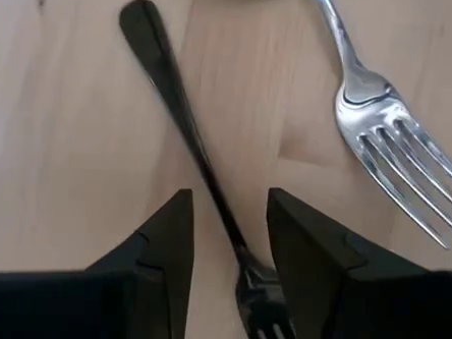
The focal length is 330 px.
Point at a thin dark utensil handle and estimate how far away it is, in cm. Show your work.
Pixel: (140, 19)
Edges: (132, 2), (243, 260)
Size in the image = √((243 - 132)² + (260 - 2)²) = 281 px
Actual size ≈ 11.4 cm
Distance from the camera = focal length × actual size / size in the image = 330 × 11.4 / 281 = 13.4 cm
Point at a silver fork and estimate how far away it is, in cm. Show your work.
Pixel: (385, 135)
Edges: (347, 144), (402, 101)
Size in the image = √((402 - 347)² + (144 - 101)²) = 70 px
Actual size ≈ 2.6 cm
Distance from the camera = focal length × actual size / size in the image = 330 × 2.6 / 70 = 12.3 cm
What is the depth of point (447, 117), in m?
0.123
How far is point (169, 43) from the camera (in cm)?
13.6
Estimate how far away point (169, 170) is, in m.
0.134
